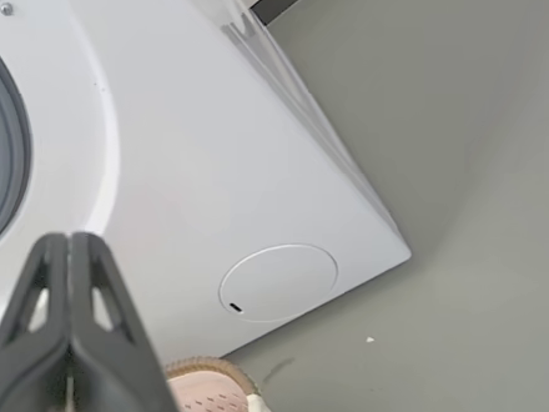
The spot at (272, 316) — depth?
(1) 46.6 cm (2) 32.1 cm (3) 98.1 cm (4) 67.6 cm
4
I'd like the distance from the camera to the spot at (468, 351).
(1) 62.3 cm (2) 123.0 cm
1
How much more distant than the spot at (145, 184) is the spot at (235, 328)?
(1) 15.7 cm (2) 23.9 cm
1
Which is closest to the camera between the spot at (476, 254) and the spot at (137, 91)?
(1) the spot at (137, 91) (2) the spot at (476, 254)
1
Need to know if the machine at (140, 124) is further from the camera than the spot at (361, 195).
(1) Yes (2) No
2
